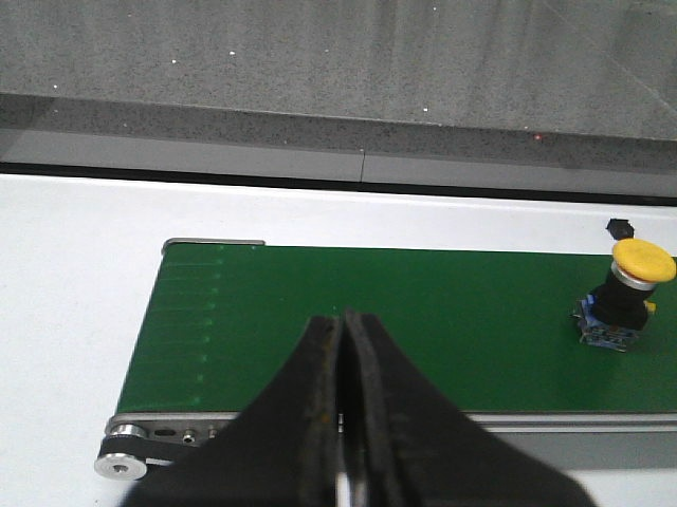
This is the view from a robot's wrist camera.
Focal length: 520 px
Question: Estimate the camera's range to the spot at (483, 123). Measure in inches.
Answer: 22

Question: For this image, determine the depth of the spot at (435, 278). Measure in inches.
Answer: 16

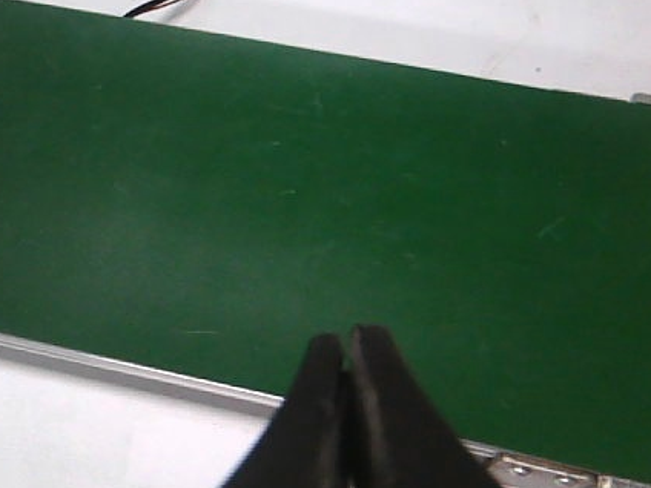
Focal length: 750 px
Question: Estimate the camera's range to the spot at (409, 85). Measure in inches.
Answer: 12

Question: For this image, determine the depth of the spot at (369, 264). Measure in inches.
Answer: 12

